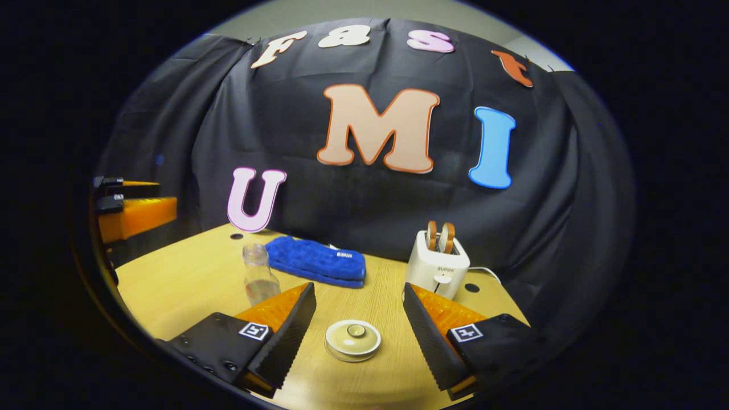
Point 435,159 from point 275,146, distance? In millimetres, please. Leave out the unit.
566
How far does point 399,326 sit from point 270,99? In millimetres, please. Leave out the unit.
925
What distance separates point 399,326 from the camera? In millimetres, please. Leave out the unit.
304
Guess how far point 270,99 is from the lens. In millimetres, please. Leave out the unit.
522
